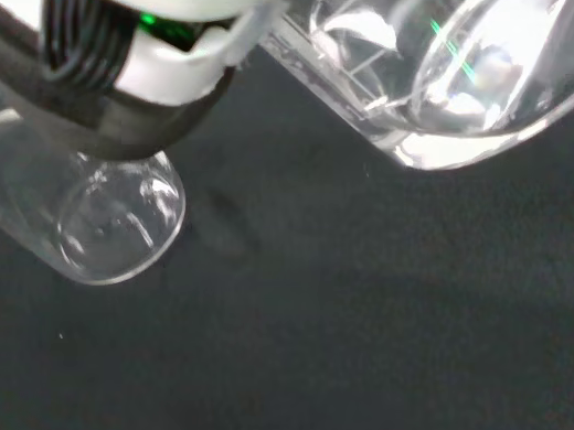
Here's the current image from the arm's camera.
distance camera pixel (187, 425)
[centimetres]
23.2 centimetres or so.
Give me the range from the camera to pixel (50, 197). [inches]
Somewhere near 12.0 inches.
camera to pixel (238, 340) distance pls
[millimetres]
It's 244 millimetres away.
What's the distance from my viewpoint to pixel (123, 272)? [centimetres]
27.3 centimetres, roughly.
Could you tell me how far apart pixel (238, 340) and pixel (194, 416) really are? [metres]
roughly 0.031 metres
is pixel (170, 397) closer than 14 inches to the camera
yep
